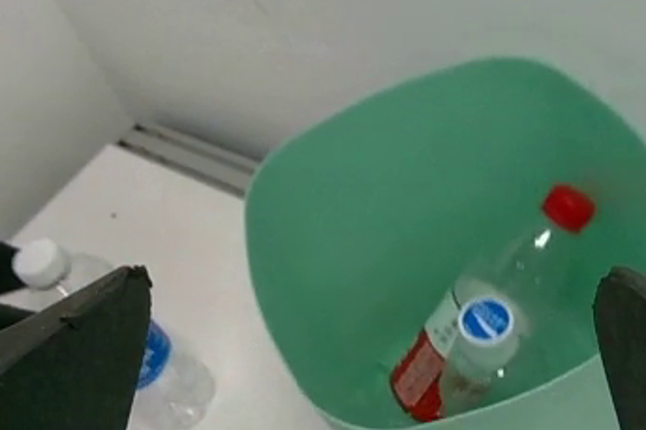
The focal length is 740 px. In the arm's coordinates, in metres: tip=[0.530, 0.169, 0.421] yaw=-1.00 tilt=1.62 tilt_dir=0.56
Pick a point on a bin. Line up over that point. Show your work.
Bin: at (378, 203)
Going straight down, the gripper lands: below the picture
Offset right in the picture ≈ -0.059 m
Offset up in the picture ≈ 0.247 m
Picture right, in the arm's axes = (cos(yaw), sin(yaw)) = (cos(-1.00), sin(-1.00)) = (0.540, -0.841)
Picture up, in the arm's axes = (-sin(yaw), cos(yaw)) = (0.841, 0.540)
Move = offset right · picture right + offset up · picture up = -0.059 · (0.540, -0.841) + 0.247 · (0.841, 0.540) = (0.176, 0.183) m
New position = tip + move = (0.530, 0.169) + (0.176, 0.183) = (0.706, 0.352) m
Distance to move = √(0.176² + 0.183²) = 0.254 m
Lined up before the move (within 0.02 m)? 0.254 ≥ 0.02, so no
